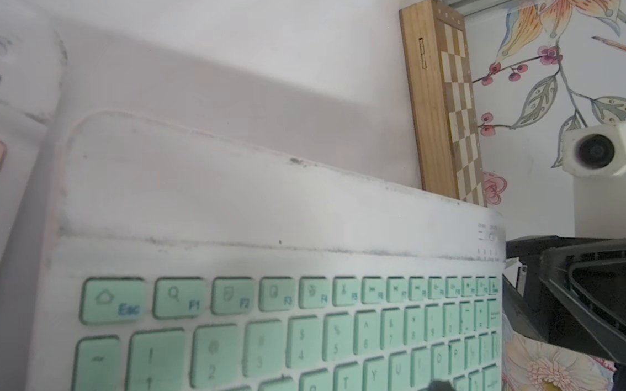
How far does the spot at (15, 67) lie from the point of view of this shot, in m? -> 0.085
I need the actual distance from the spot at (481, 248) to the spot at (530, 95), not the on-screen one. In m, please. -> 0.457
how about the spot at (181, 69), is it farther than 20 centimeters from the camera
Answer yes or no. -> No.
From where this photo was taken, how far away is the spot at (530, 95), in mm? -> 583
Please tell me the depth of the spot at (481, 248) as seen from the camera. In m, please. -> 0.209
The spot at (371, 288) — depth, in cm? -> 13.4
